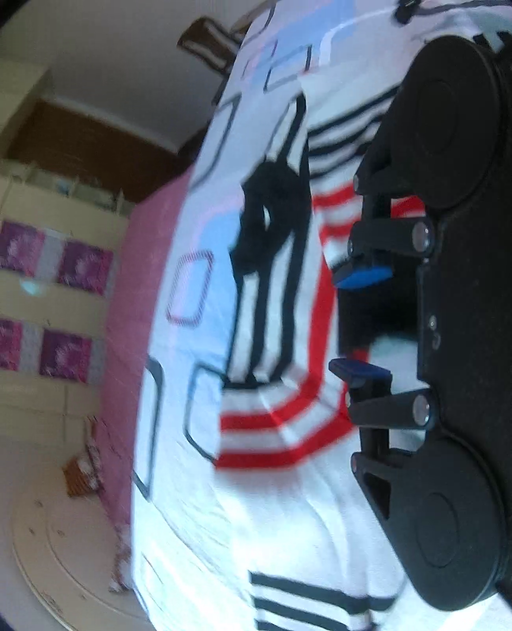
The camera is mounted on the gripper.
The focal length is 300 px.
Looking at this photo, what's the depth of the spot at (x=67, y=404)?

Roughly 76.3 inches

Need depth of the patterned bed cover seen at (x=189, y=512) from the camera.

Roughly 12.3 inches

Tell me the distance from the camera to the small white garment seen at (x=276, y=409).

Roughly 9.4 inches

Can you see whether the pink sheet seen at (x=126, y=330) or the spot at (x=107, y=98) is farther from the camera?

The spot at (x=107, y=98)

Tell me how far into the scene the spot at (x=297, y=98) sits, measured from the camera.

Roughly 12.5 inches

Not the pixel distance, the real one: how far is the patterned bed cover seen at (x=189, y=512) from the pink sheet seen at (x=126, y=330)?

Roughly 47.2 inches

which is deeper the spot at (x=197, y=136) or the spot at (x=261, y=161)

The spot at (x=197, y=136)

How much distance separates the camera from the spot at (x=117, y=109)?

Roughly 90.1 inches

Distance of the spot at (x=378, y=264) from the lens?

Roughly 3.7 inches

